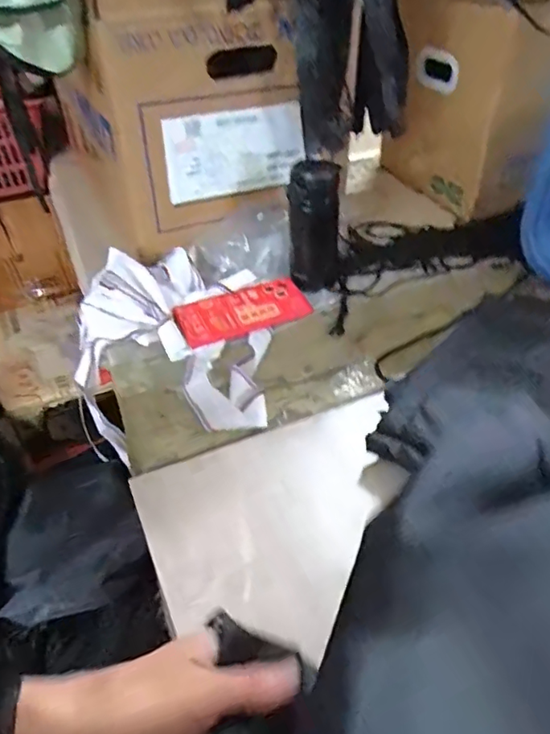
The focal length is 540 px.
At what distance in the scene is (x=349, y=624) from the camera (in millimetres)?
223

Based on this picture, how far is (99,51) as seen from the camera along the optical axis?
58.3cm

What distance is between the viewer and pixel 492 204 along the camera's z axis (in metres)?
0.815

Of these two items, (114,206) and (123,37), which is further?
(114,206)

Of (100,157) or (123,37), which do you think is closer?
(123,37)

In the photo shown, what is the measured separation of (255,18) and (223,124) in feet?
0.370

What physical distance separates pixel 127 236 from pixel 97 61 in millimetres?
542

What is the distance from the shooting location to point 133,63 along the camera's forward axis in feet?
1.997

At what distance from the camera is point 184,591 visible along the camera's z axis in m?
0.407

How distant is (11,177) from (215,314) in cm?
63.4

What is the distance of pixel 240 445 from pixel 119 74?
0.466 metres

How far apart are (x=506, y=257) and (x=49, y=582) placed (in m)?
0.784

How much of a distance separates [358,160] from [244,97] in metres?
0.434

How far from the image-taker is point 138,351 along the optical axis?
0.639 m

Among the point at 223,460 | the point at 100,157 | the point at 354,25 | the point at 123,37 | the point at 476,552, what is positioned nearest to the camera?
the point at 476,552

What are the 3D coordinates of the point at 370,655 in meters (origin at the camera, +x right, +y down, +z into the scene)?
(0.039, 0.117, 0.221)

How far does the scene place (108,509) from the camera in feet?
2.685

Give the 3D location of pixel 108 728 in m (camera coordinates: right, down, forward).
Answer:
(-0.083, 0.180, 0.271)

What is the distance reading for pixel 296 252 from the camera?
72.5cm

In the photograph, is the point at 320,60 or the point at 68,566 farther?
the point at 68,566

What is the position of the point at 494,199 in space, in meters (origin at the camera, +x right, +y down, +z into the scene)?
(0.329, -0.249, 0.813)

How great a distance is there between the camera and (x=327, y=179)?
2.062ft

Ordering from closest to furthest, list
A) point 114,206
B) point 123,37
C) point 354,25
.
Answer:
point 123,37 < point 354,25 < point 114,206
